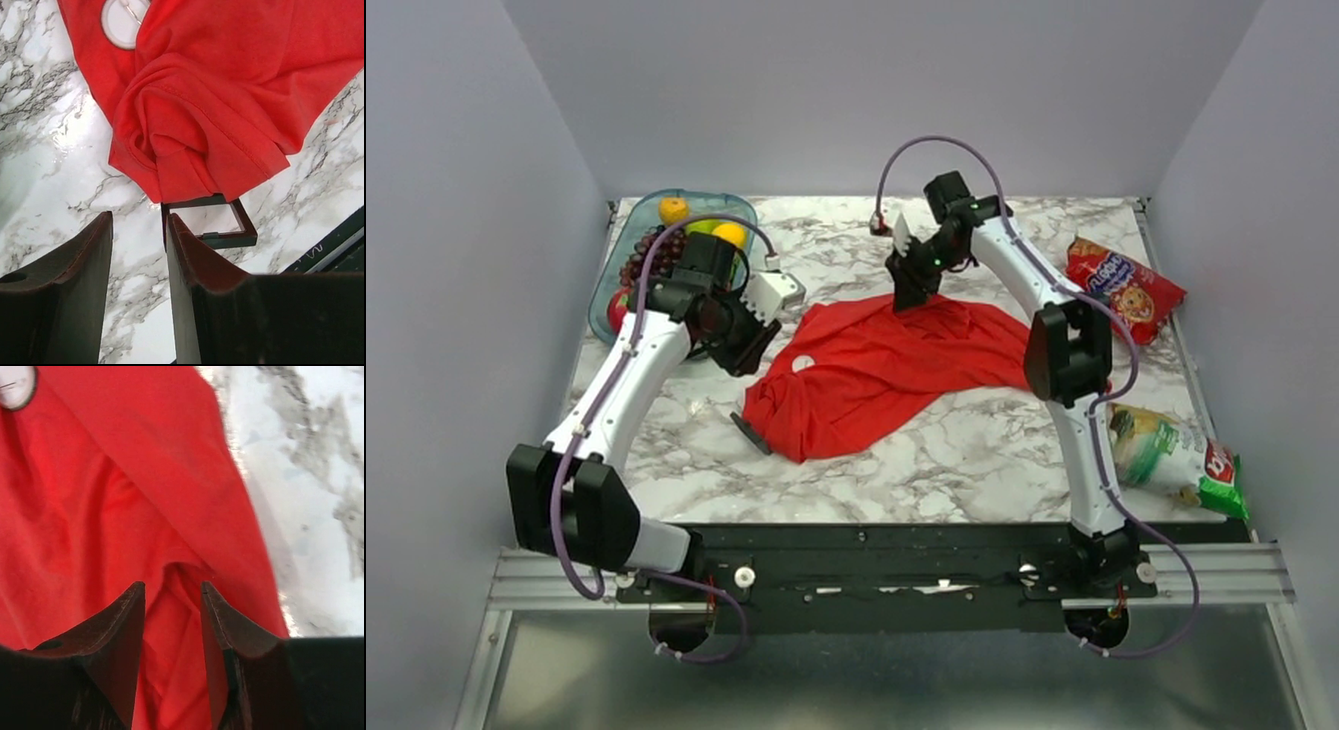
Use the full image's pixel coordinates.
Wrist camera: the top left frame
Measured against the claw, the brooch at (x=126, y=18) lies left.
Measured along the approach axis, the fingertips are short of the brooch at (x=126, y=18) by 16.4 centimetres.
